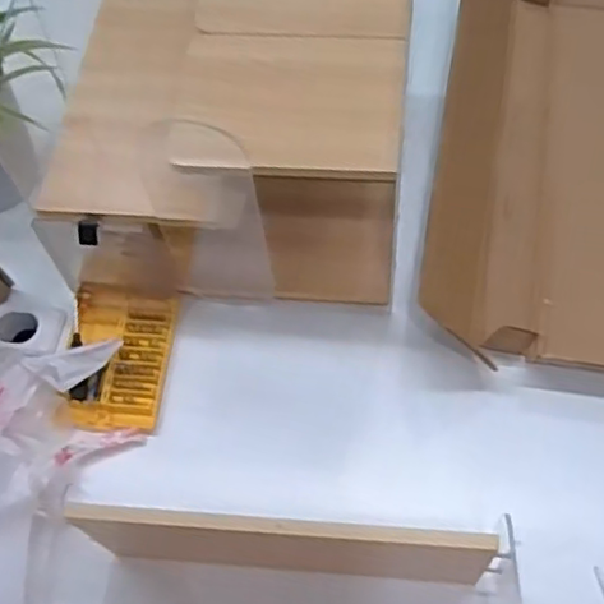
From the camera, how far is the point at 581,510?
2.428 feet

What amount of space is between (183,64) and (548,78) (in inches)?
19.20

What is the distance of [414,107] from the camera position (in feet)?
3.187

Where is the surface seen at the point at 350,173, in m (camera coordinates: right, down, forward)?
(0.040, -0.107, 0.661)

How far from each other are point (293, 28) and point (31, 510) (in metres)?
0.516

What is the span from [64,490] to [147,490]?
0.079m

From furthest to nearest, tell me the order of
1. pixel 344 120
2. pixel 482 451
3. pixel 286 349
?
pixel 286 349 > pixel 482 451 > pixel 344 120

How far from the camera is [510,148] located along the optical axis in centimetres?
94.3

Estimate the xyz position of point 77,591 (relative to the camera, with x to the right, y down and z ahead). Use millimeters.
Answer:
(-213, 275, 756)

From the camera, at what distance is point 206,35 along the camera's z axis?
755 millimetres

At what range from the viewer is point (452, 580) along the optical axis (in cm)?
72.7

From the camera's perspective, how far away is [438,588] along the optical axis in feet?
2.375

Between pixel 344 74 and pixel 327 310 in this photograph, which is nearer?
pixel 344 74

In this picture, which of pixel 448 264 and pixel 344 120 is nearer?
pixel 344 120

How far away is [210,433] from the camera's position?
0.826 metres

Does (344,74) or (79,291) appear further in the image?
(79,291)

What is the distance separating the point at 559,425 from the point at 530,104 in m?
0.414

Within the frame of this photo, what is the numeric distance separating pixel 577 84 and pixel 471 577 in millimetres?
618

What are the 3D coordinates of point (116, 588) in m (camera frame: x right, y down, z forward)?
(-0.177, 0.273, 0.760)

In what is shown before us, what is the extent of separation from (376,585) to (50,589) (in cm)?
30.6

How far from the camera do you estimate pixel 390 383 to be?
0.829m

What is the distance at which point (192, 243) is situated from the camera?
0.919 metres

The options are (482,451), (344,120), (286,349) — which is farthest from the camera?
(286,349)
